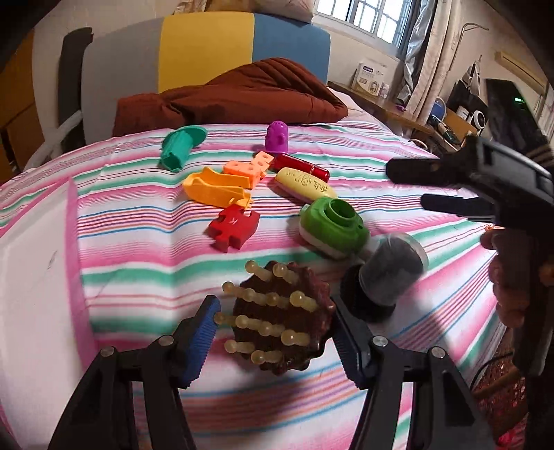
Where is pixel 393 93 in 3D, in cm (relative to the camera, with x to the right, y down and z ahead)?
(93.8, -114.4, 114.7)

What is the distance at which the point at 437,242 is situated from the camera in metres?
0.250

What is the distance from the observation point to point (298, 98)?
349 mm

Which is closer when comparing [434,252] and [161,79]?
[434,252]

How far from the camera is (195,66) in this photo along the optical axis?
57.6 cm

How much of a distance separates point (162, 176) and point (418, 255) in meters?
0.285

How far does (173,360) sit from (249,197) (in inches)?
6.89

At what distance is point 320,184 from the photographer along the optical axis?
9.00 inches

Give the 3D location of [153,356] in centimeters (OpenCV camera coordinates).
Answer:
(-4.4, 4.3, 6.2)

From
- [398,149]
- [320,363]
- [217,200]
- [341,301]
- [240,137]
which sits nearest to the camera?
[341,301]

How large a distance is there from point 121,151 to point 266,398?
1.238 ft

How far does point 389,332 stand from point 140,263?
22.3cm

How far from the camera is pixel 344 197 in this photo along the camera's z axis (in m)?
0.266

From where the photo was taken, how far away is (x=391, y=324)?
159mm

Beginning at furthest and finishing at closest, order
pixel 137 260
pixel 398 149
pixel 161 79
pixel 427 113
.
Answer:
pixel 427 113 → pixel 161 79 → pixel 398 149 → pixel 137 260

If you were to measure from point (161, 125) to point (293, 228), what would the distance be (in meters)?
0.332

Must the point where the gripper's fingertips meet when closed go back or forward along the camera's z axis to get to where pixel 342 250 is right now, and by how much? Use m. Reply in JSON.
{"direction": "forward", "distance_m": 0.046}

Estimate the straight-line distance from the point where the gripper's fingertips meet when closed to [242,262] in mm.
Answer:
54

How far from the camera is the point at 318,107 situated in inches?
13.99

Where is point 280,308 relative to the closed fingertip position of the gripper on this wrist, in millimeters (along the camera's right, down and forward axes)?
(5, -1, -26)

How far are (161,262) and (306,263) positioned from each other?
0.128 m

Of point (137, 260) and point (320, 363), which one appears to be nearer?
point (320, 363)

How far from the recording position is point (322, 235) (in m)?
0.180

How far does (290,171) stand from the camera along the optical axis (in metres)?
0.234

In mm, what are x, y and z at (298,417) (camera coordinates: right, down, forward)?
(17, 115, 104)

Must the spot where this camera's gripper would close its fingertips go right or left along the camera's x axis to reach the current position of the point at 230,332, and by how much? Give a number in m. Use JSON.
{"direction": "left", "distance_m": 0.029}
